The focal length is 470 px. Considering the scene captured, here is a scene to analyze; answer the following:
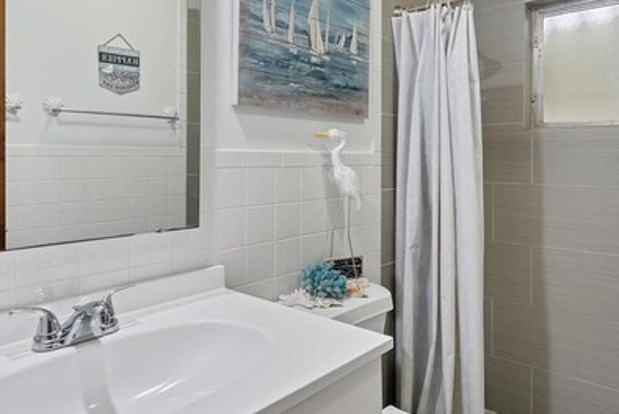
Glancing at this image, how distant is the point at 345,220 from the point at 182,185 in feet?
2.21

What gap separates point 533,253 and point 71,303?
6.08ft

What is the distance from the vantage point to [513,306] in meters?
2.19

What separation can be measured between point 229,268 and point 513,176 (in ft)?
4.72

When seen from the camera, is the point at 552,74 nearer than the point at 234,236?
No

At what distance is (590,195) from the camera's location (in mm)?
1926

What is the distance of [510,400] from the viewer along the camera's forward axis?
2.24m

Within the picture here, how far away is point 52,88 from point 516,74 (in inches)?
73.4

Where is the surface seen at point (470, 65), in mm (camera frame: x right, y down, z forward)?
(606, -532, 1676)

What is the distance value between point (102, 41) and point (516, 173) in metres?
1.78

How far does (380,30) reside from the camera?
71.1 inches

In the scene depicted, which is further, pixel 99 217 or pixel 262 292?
pixel 262 292

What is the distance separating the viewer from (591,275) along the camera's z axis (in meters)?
1.95

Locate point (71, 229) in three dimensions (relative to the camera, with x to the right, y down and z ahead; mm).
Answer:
(-508, 44, 1070)

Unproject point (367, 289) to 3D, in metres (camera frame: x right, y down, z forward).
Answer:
(0.20, 0.27, 1.58)

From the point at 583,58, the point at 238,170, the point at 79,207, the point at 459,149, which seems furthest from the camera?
the point at 583,58

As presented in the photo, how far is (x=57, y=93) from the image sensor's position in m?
1.04

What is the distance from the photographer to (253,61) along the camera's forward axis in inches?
53.8

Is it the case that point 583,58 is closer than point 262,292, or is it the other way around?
point 262,292

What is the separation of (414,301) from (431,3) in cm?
118

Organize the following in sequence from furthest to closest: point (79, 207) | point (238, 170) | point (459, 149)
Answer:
point (459, 149) > point (238, 170) > point (79, 207)

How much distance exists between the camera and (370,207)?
1.83m

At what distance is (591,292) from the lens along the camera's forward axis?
1.96 m
